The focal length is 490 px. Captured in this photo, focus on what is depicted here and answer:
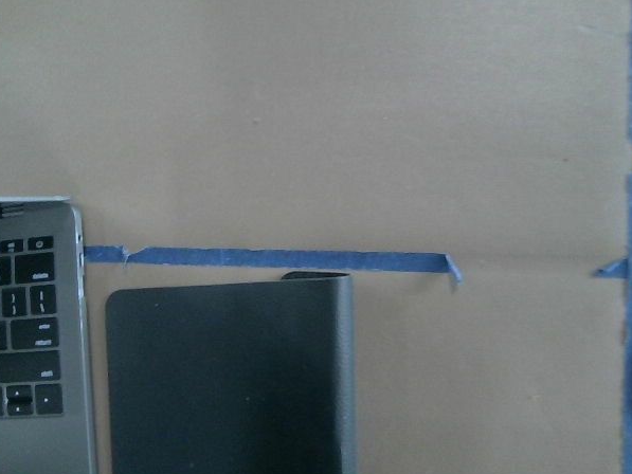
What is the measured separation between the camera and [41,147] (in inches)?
11.60

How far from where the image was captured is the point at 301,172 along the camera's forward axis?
0.865 feet

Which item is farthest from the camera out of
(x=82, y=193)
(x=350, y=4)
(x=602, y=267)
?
(x=82, y=193)

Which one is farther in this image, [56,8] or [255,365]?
[56,8]

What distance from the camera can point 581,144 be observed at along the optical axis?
0.778 ft

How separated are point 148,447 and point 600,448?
0.23 m

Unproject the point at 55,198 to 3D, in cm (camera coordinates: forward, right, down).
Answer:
(27.3, -14.4, -2.1)

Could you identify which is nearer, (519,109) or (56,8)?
(519,109)

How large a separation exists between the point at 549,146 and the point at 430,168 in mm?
59

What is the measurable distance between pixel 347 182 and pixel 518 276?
0.322ft

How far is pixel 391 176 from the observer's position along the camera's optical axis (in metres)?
0.25

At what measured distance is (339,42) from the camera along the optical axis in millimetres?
262

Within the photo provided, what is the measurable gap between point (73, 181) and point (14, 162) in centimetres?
4.3

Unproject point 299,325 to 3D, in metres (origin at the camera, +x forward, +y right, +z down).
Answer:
(0.252, -0.009, 0.045)

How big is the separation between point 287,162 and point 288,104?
32 millimetres

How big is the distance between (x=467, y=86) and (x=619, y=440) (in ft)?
0.62

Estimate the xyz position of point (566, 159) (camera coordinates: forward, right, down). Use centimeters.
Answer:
(23.8, 12.3, -3.8)

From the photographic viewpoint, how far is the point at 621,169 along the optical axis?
9.19 inches

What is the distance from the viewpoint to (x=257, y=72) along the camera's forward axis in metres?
0.27

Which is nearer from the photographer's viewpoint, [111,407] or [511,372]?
[511,372]

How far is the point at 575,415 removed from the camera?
0.23 meters

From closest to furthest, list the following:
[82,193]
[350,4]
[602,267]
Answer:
[602,267]
[350,4]
[82,193]

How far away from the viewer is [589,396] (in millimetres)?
233
